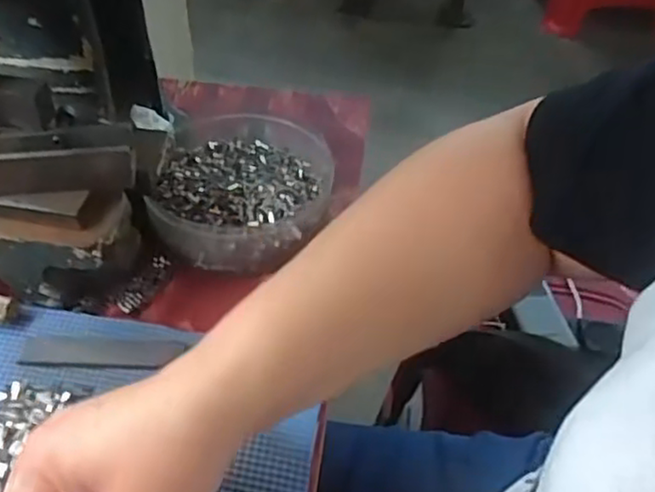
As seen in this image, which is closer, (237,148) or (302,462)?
(302,462)

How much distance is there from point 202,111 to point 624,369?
0.462m

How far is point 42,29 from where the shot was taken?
435 mm

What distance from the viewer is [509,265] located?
357 millimetres

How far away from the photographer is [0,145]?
14.84 inches

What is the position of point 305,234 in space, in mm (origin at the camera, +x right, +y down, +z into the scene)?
(-17, -9, 459)

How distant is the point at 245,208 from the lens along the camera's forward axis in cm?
47.2

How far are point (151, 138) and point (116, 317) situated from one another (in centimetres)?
12.4

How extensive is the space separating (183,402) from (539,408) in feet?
1.671

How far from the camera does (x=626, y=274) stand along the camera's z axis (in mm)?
362

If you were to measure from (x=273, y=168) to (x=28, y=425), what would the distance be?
0.832 ft

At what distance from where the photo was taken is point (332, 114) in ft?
1.984

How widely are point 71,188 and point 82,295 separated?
8.5 centimetres

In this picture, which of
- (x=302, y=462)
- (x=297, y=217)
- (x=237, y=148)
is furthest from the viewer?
(x=237, y=148)

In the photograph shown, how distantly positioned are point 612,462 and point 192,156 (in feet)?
1.233

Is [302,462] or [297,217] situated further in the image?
[297,217]

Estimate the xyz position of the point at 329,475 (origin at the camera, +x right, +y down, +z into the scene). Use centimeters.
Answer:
(-0.3, 16.4, 50.5)

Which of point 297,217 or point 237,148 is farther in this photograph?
point 237,148

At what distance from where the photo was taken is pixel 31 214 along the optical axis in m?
0.378

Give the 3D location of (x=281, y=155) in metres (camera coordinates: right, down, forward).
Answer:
(-0.039, -0.072, 0.524)

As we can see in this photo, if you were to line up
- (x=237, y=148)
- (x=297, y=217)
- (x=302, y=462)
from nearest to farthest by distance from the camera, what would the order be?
(x=302, y=462) → (x=297, y=217) → (x=237, y=148)

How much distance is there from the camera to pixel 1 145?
37.7cm

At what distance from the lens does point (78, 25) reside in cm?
43.5
